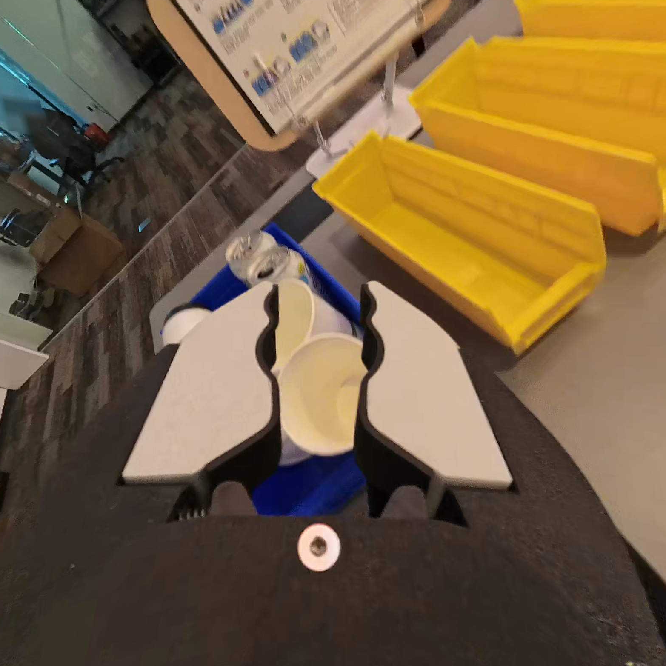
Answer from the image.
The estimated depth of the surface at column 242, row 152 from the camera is one hundred two inches.
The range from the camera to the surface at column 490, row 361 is thirteen inches.
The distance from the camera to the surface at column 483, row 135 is fourteen inches.
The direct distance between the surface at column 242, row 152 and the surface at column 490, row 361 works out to one hundred eleven inches.
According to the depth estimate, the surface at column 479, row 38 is twenty-two inches from the camera.
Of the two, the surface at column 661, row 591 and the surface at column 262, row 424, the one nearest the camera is the surface at column 262, row 424.
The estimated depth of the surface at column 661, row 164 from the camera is thirteen inches.
